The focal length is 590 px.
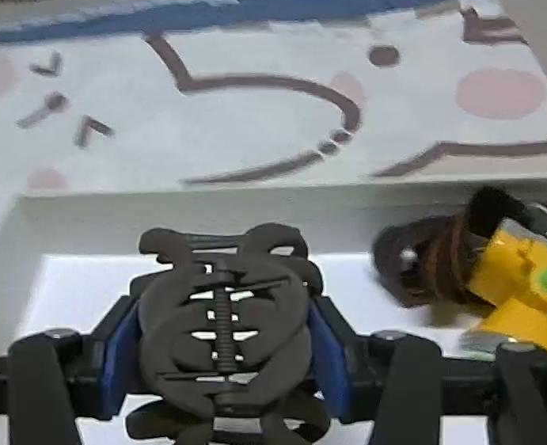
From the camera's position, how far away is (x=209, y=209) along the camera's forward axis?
300mm

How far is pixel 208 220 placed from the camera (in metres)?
0.304

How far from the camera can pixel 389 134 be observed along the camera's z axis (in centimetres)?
38.5

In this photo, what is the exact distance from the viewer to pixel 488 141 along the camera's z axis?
0.364m

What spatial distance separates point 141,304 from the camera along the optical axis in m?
0.128

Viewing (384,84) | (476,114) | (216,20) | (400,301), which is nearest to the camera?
(400,301)

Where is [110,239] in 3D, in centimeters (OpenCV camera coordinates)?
(-8.9, 1.0, 31.7)

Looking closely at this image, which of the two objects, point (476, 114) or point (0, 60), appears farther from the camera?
point (0, 60)

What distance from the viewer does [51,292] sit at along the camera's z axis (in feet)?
1.027

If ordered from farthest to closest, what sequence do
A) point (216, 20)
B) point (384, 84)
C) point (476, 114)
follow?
point (216, 20) → point (384, 84) → point (476, 114)

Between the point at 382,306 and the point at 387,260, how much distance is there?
2.4cm

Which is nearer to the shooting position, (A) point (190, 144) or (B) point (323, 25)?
(A) point (190, 144)

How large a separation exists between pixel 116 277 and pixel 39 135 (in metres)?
0.141

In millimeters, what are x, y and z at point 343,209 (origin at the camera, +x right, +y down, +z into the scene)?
(35, -6, 296)

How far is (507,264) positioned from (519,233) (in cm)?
1.6

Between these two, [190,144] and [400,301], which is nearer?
[400,301]

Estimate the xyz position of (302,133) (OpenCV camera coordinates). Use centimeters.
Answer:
(2.0, -5.9, 39.2)

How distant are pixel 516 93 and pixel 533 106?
0.65 inches

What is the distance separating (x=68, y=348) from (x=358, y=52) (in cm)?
38.5

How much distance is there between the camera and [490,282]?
0.829 feet

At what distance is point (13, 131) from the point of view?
0.393 meters

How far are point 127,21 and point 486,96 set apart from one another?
0.303m

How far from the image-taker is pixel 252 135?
1.284ft
